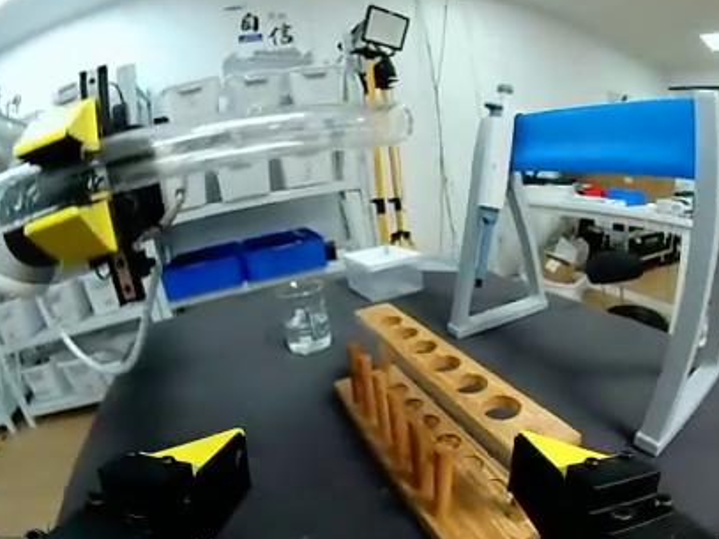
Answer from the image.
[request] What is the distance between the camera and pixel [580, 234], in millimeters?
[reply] 2978 millimeters.
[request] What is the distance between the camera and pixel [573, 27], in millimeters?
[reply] 2917 millimeters.
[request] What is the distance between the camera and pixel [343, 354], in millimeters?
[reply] 455 millimeters.
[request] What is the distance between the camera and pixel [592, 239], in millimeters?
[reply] 2841 millimeters.
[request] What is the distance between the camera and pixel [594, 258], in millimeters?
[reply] 1363 millimeters.
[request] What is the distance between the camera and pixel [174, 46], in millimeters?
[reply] 1910 millimeters.
